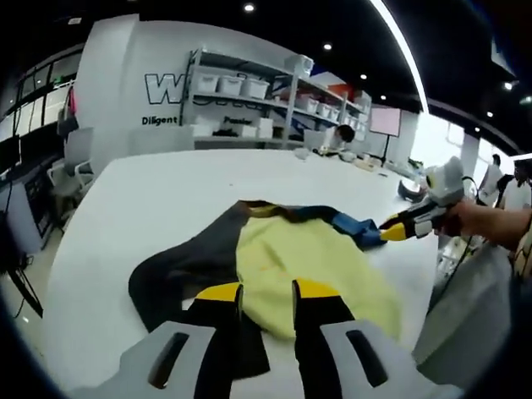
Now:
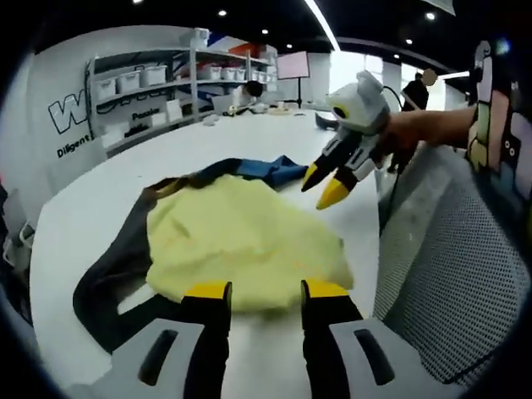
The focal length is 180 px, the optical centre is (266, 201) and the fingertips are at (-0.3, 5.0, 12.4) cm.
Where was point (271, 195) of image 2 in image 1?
[358, 255]
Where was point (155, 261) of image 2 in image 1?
[241, 279]
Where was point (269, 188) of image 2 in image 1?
[356, 248]
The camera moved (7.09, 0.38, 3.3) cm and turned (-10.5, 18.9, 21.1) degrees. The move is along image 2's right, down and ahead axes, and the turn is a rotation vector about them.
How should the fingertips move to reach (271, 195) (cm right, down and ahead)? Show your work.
Match in image 1: (358, 255)
Lens distortion: too large to triangulate
Estimated depth ≈ 29.4 cm
Right of the camera = (x - centre x) · depth / focal length = (271 - 266) · 29.4 / 180 = 0.8 cm
Down from the camera = (y - centre y) · depth / focal length = (195 - 201) · 29.4 / 180 = -1.0 cm
Offset = (right, down, depth) - fingertips = (0.8, -1.0, 29.4) - (-0.3, 5.0, 12.4) = (1.1, -6.0, 17.0) cm
Between the fingers? no
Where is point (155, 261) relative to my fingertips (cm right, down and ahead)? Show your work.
Match in image 1: (241, 279)
Lens distortion: too large to triangulate
Estimated depth ≈ 19.3 cm
Right of the camera ≈ -14.5 cm
Down from the camera ≈ 7.9 cm
Offset = (right, down, depth) - fingertips = (-14.5, 7.9, 19.3) - (-0.3, 5.0, 12.4) = (-14.2, 2.9, 6.9) cm
Between the fingers? no
